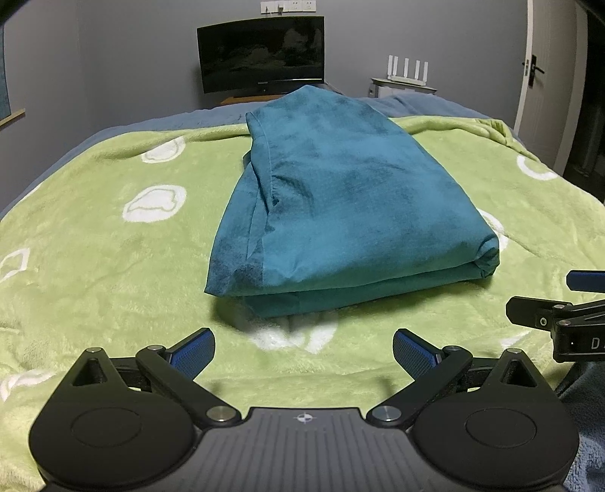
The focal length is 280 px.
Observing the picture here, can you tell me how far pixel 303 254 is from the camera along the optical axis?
22.9cm

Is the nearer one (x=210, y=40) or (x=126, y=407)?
(x=126, y=407)

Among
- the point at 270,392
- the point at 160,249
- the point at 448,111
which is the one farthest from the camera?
the point at 448,111

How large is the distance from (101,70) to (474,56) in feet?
9.51

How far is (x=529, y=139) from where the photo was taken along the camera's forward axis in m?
1.44

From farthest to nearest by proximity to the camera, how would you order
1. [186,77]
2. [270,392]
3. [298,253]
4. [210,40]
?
[186,77]
[210,40]
[298,253]
[270,392]

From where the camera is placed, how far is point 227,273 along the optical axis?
0.23 metres

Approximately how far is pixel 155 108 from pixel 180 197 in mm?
2017

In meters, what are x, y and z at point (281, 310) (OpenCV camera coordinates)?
(-0.020, 0.040, 0.238)

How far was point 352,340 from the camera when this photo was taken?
23.0 cm

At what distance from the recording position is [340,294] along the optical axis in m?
0.24

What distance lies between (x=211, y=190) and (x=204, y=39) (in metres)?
1.68

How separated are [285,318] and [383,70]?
197.0 centimetres

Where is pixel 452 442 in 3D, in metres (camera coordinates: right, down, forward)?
(0.032, 0.039, 0.045)

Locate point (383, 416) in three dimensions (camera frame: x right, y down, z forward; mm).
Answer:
(19, 37, 59)

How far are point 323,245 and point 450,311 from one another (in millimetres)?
142

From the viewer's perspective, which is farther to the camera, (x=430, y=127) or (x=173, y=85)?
(x=173, y=85)

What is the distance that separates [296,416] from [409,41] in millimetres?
2142

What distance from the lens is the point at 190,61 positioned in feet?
5.03

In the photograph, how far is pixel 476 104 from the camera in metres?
1.56

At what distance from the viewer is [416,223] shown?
0.760 feet

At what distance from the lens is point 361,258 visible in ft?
0.73
